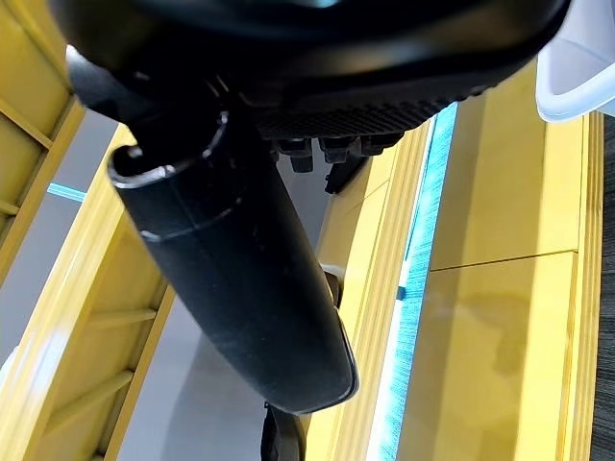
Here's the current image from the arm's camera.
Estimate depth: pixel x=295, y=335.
72 mm
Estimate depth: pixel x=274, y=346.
72 mm
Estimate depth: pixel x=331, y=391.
86 mm
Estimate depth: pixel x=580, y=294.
476 mm
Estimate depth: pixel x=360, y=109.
61 mm
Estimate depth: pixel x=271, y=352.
73 mm
